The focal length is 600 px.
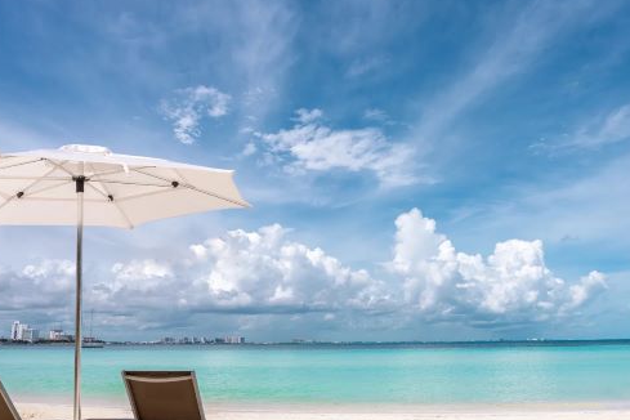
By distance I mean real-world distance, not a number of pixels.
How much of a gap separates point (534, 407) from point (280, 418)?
5.50 m

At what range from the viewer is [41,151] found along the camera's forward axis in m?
4.75

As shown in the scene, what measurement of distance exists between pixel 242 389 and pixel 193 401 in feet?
43.0

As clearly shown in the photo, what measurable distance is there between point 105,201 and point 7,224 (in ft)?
3.35

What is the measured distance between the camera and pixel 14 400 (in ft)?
47.6

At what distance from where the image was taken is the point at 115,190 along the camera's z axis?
230 inches

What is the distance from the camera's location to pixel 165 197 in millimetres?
5887

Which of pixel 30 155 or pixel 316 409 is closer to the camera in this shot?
pixel 30 155

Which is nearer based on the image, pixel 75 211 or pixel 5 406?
pixel 5 406

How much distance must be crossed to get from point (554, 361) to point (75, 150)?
36020 millimetres

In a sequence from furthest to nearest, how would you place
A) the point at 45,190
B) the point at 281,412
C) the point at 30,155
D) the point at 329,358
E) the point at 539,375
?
1. the point at 329,358
2. the point at 539,375
3. the point at 281,412
4. the point at 45,190
5. the point at 30,155

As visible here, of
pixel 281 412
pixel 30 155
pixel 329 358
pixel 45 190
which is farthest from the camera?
pixel 329 358

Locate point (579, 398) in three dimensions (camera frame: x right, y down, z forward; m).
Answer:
(6.31, 4.52, 13.70)

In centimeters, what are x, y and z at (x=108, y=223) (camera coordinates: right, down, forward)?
(-205, 14, 626)

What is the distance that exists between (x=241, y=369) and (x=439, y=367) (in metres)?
9.84

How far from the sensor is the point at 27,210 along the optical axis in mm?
6178

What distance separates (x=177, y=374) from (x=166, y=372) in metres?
0.11

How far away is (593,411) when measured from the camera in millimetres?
10709

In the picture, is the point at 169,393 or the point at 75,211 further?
the point at 75,211

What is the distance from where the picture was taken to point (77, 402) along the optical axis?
4874mm

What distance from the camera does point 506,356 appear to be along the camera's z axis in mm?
46849

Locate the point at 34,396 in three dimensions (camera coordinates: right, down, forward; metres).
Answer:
(-7.00, 4.70, 15.73)

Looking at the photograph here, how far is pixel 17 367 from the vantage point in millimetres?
33233
